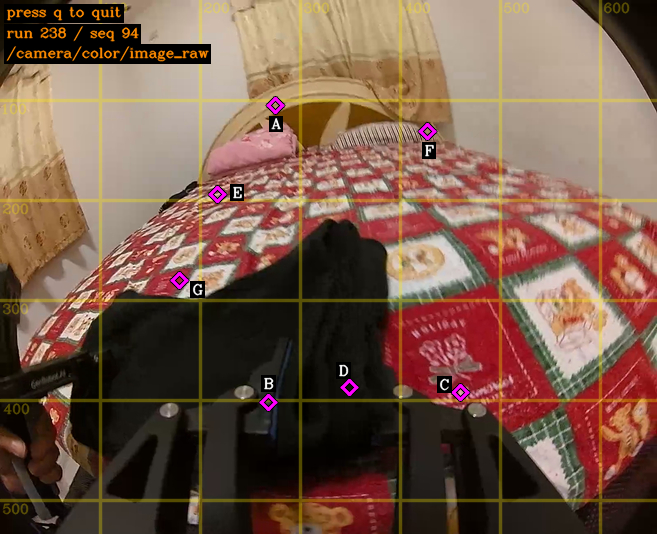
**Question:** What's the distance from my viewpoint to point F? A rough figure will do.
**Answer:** 1.41 m

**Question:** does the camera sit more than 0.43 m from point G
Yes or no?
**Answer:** No

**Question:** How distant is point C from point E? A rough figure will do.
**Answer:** 1.04 m

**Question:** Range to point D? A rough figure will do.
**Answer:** 0.09 m

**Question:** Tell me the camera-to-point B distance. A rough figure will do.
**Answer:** 0.07 m

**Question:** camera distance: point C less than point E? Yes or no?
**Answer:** Yes

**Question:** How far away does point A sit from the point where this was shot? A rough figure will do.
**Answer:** 1.44 m

